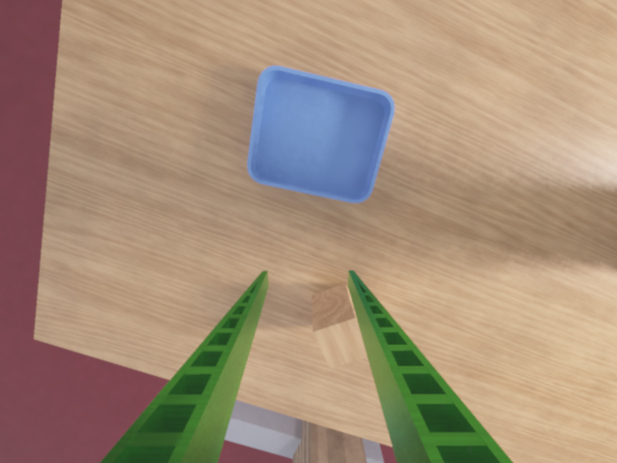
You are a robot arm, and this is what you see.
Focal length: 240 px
How far is the spot at pixel (269, 150) to the tray at (318, 134)? Tell me briefly.
Looks like 0.045 metres.
Quick one: depth of the tray at (318, 134)? Tell me briefly.
It's about 0.204 metres away.
Looking at this photo, would you say the spot at pixel (43, 382) is nearer to the camera than the spot at pixel (468, 123)?
no
So how much further back is the spot at pixel (128, 421) than the block at (337, 326), then? Tell me briefly.
Approximately 1.194 metres.
